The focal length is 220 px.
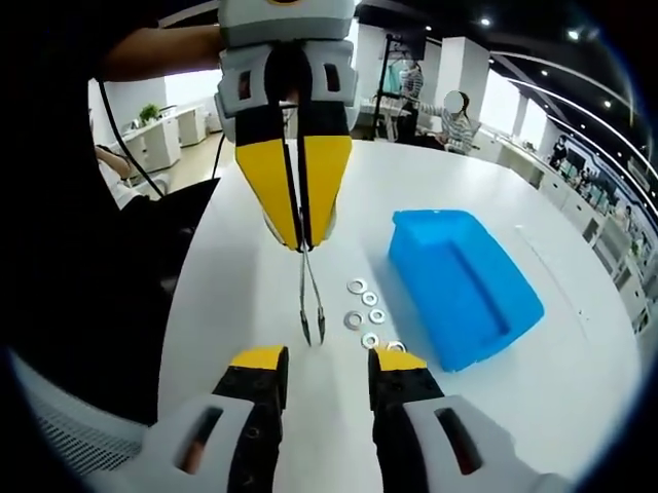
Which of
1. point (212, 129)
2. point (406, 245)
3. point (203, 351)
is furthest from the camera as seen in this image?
point (212, 129)

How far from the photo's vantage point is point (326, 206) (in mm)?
85

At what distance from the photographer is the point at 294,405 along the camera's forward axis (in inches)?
5.03

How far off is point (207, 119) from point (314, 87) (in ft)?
15.05

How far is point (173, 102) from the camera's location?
260.7 cm

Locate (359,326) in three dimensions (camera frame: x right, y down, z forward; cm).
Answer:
(2.6, 6.6, 18.1)

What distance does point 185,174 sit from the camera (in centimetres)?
210.0

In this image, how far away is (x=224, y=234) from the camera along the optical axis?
0.26m

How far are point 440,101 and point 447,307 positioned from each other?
4442mm

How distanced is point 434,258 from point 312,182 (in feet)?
0.70

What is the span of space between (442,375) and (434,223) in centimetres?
17.1

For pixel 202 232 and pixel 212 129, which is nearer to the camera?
pixel 202 232

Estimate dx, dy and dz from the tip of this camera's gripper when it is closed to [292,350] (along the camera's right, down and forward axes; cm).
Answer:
(-3.4, 1.9, 3.5)

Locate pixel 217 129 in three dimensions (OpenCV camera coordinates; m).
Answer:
(-2.229, -2.403, 3.398)

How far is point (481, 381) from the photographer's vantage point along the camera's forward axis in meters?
0.14

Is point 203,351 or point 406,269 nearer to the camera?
point 203,351

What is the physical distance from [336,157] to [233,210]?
0.26 m

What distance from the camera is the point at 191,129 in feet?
9.12

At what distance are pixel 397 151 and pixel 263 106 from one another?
0.57 m

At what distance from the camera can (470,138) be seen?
61.66 inches

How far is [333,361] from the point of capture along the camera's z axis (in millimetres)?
157

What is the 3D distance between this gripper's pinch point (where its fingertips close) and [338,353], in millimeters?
42

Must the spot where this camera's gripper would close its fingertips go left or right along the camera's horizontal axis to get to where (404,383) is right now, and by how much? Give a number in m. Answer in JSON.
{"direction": "right", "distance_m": 0.025}

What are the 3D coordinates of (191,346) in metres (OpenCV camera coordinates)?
(-0.121, 0.084, 0.149)

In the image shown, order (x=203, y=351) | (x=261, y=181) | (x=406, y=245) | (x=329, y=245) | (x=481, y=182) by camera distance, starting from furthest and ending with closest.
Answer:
(x=481, y=182)
(x=329, y=245)
(x=406, y=245)
(x=203, y=351)
(x=261, y=181)

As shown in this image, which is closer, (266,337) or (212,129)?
(266,337)

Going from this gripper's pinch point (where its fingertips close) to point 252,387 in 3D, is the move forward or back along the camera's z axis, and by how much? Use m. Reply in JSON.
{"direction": "back", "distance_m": 0.060}
